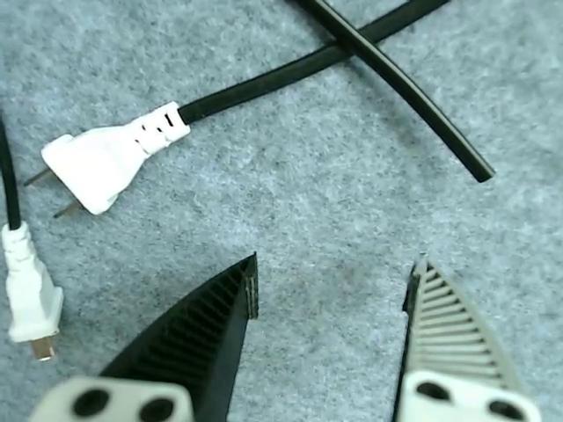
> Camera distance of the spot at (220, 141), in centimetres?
11.8cm
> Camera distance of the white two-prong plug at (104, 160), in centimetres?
11.1cm
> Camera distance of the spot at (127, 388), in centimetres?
7.3cm
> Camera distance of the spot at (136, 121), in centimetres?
11.0cm
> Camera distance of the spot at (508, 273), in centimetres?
14.2cm
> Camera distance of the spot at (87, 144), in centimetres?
10.9cm
